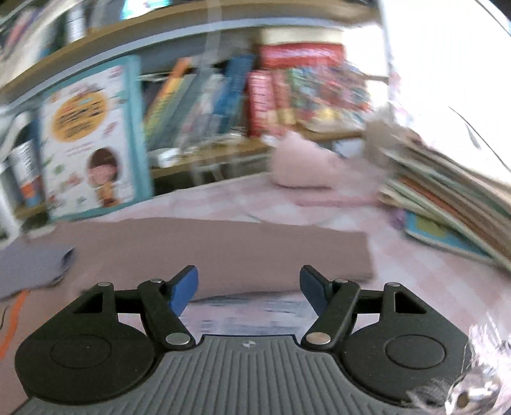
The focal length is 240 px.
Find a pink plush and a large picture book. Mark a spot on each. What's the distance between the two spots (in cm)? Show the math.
Pink plush: pixel (299, 163), depth ≈ 32.3 cm
Large picture book: pixel (93, 146), depth ≈ 34.9 cm
Difference in the image plane ≈ 35.1 cm
Depth difference = 34.9 - 32.3 = 2.6 cm
Straight-line distance = √(difference in the image plane² + depth difference²) = √(35.1² + 2.6²) = 35.2 cm
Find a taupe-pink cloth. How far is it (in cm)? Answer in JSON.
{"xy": [236, 257], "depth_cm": 23.8}
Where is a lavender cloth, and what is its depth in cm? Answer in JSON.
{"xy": [50, 268], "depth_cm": 22.3}
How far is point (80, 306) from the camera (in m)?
0.063
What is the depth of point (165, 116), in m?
0.424
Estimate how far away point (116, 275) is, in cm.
21.9
